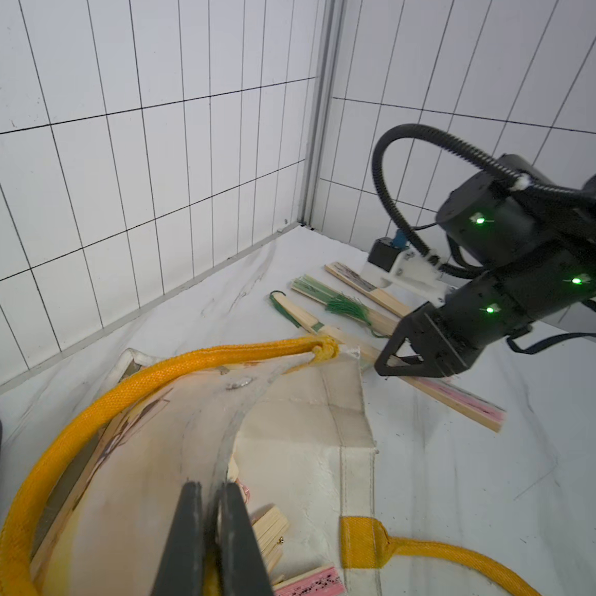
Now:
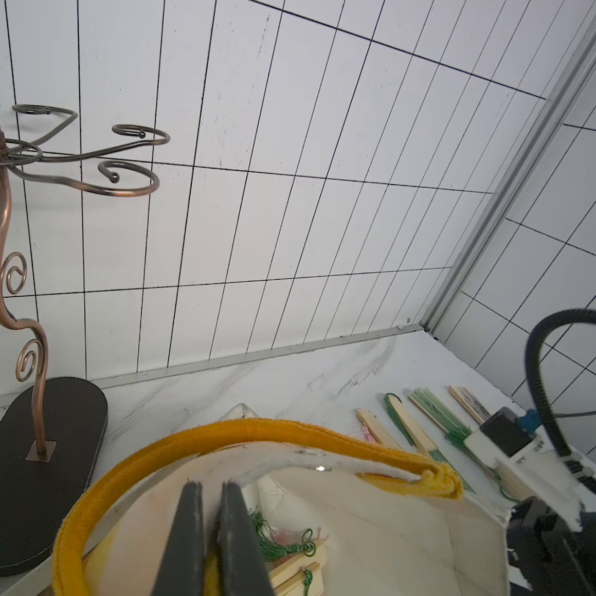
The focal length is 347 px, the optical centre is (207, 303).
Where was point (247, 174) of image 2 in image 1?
[50, 128]
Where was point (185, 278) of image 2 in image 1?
[35, 258]
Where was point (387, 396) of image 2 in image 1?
[272, 294]
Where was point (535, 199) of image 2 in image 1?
[349, 71]
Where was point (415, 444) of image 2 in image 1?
[300, 325]
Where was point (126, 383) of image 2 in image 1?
[17, 384]
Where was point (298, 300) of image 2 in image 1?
[169, 238]
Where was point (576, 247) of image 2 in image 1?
[388, 105]
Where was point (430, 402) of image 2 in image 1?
[309, 285]
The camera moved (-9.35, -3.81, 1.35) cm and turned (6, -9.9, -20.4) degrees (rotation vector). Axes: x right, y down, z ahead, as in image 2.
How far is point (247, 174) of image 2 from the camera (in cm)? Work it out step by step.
Same point in image 1: (50, 128)
Lens distortion: small, but non-square pixels can throw off triangulation
Estimated depth ≈ 45.0 cm
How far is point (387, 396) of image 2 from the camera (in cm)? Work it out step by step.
Same point in image 1: (272, 294)
Lens distortion: small, but non-square pixels can throw off triangulation
Estimated depth ≈ 57.8 cm
